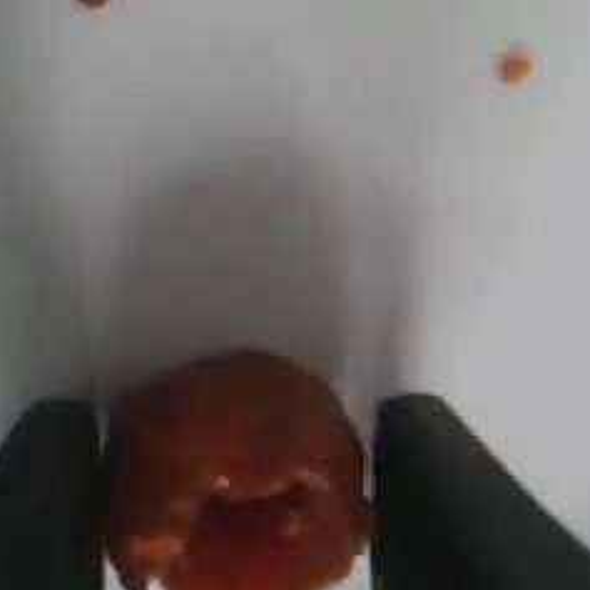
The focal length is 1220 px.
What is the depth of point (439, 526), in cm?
9.1
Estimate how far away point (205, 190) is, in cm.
12.1
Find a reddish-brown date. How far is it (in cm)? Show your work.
Pixel: (237, 506)
Opposite edges: (110, 489), (362, 489)
Span in pixels = 362 - 110 = 252 px
True span ≈ 2.3 cm
Depth = focal length * true span / span in pixels = 1220 * 2.3 / 252 = 11.1 cm
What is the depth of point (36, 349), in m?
0.122
